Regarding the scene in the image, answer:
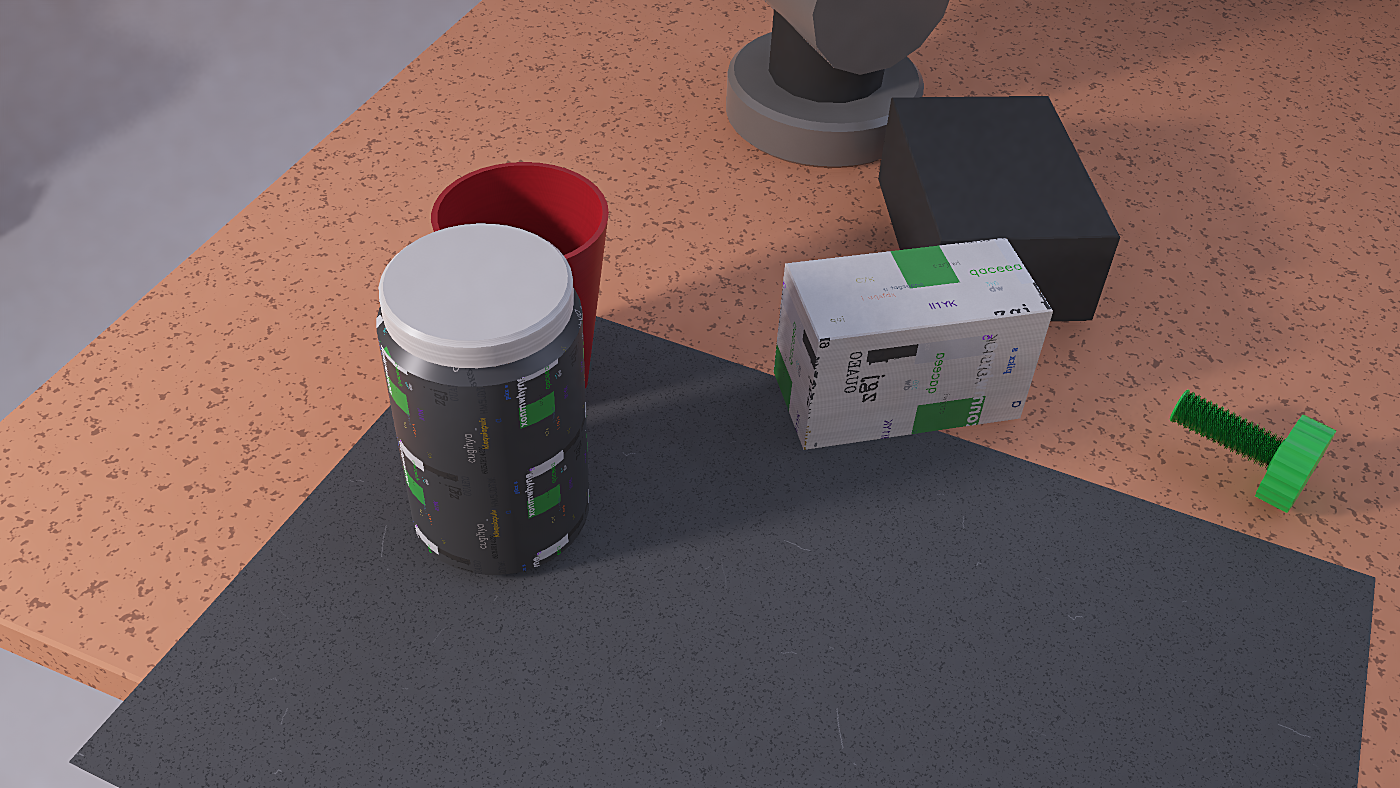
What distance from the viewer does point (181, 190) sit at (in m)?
2.018

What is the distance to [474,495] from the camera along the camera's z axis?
55.7 centimetres

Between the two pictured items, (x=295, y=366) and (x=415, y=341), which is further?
(x=295, y=366)

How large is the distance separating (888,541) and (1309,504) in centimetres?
22.4

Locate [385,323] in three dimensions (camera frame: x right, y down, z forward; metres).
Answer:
(-0.129, -0.029, 0.520)

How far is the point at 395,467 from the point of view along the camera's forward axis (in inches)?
25.63

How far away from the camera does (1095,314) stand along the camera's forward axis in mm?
758

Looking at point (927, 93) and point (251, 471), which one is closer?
point (251, 471)

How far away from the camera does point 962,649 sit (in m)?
0.585

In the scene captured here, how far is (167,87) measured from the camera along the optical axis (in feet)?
7.310

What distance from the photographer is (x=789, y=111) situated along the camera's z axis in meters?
0.840

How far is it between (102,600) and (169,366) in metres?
0.157

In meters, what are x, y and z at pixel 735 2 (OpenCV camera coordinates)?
(0.028, -0.313, 1.015)

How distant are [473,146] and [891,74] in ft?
0.954

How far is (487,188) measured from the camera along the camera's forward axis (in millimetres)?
651

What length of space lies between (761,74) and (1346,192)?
0.403 metres

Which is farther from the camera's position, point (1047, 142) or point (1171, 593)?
point (1047, 142)
